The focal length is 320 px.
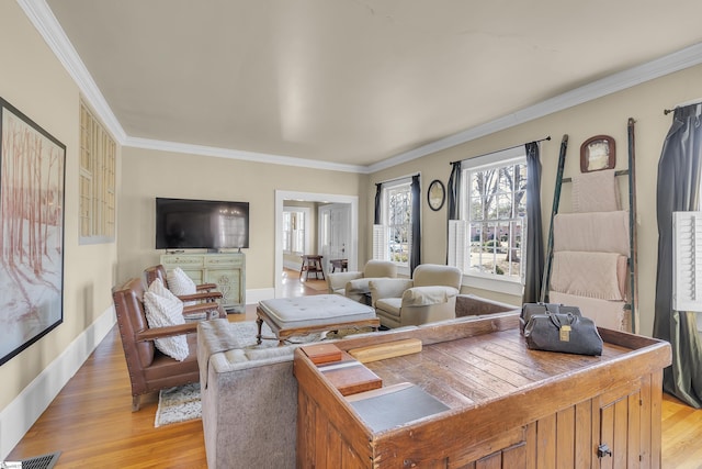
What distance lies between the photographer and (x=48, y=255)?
2.23m

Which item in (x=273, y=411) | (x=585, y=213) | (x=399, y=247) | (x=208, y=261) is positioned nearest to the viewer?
(x=273, y=411)

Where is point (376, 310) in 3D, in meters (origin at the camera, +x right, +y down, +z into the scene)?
(0.31, 0.92, 3.95)

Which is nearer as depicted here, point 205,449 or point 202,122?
point 205,449

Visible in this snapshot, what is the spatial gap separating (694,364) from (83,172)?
17.8 ft

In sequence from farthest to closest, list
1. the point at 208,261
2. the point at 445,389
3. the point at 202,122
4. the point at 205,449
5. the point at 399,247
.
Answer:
1. the point at 399,247
2. the point at 208,261
3. the point at 202,122
4. the point at 205,449
5. the point at 445,389

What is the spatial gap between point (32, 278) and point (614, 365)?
10.1 feet

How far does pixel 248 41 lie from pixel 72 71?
63.2 inches

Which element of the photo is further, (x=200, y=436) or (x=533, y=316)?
(x=200, y=436)

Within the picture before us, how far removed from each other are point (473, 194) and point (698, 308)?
2520 mm

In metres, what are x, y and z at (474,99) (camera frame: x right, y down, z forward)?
(1.27, -1.39, 3.34)

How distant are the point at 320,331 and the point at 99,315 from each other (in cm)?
263

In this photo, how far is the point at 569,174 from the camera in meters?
3.22

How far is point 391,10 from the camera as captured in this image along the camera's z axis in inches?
79.6

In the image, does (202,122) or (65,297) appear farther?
(202,122)

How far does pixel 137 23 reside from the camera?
7.16 ft

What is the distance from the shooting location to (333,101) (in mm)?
3414

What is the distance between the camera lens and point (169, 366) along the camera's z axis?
2268 millimetres

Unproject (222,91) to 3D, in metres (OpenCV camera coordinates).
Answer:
(-1.28, -1.41, 3.21)

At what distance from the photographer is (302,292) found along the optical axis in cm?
690

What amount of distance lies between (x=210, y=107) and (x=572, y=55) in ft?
11.3

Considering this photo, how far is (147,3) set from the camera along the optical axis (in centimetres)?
199

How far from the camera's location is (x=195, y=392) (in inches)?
99.2
